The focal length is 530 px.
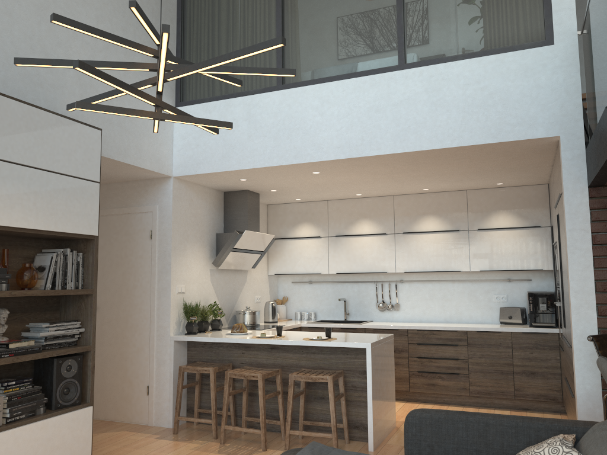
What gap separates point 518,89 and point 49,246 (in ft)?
12.1

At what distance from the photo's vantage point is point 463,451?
2.71m

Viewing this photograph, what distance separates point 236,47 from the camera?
510cm

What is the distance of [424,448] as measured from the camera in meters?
2.78

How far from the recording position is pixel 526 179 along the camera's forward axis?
554 cm

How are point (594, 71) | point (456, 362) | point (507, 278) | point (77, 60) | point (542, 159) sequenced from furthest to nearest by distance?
point (507, 278)
point (456, 362)
point (542, 159)
point (594, 71)
point (77, 60)

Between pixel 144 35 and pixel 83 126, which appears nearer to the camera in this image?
pixel 83 126

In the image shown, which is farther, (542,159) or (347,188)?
(347,188)

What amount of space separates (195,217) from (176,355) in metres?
1.42

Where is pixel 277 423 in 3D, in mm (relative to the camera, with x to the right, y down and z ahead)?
(-223, 1693, 4542)

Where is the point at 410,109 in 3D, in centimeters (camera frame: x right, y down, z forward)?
(88, -97, 432)

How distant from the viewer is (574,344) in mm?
3705

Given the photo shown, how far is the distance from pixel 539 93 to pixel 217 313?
3623 mm

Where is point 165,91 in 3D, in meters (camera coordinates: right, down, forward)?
(-1.35, -1.33, 5.16)

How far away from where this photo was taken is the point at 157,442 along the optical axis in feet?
14.7

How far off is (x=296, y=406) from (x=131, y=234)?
2.35 meters

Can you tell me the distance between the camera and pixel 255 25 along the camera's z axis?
5.04m

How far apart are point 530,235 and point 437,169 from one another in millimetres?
1625

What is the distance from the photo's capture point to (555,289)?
538cm

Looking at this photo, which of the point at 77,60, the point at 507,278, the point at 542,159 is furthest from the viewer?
the point at 507,278

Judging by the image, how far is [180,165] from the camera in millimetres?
5170

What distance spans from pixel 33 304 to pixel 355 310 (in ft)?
13.5

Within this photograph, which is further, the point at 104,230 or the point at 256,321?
the point at 256,321
